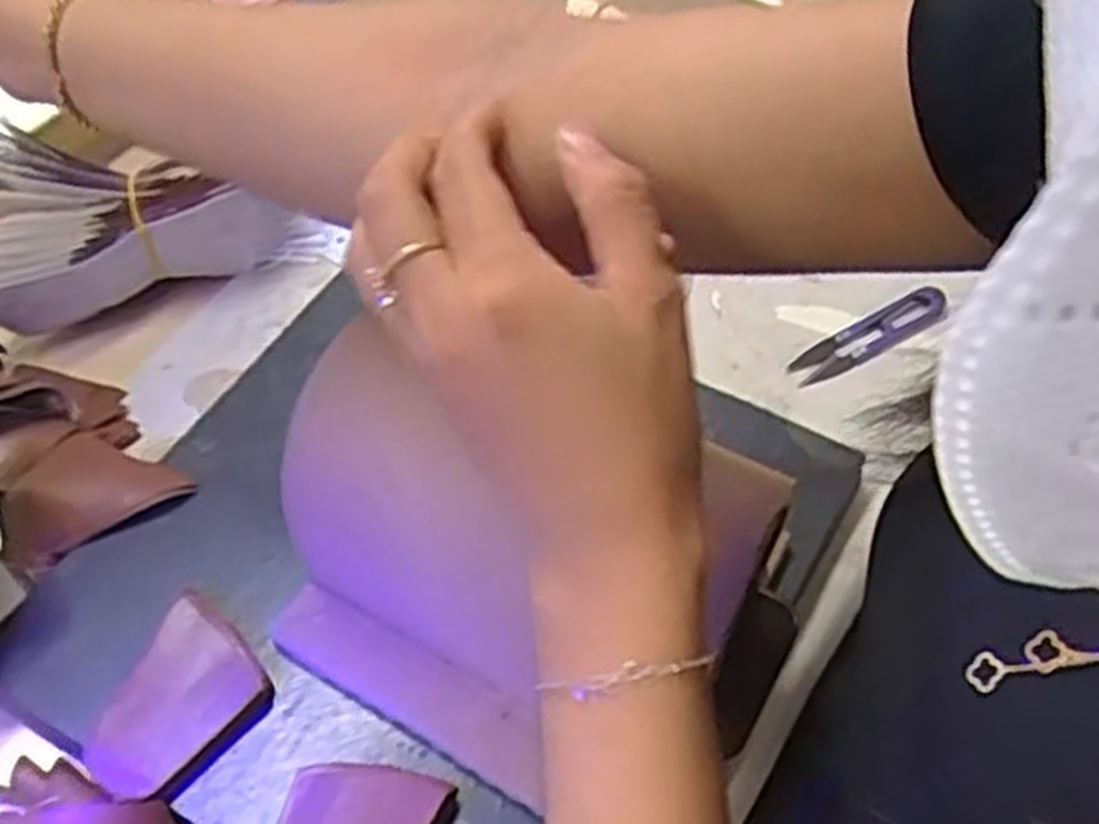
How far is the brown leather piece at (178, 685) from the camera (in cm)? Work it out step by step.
Opposite edges: (240, 633), (105, 791)
True span ≈ 8.9 cm
Span in the image = sqrt((240 - 105)^2 + (791 - 633)^2) = 208 px
Focal length ≈ 1110 px
Depth = focal length * true span / span in the image = 1110 * 8.9 / 208 = 47.5 cm
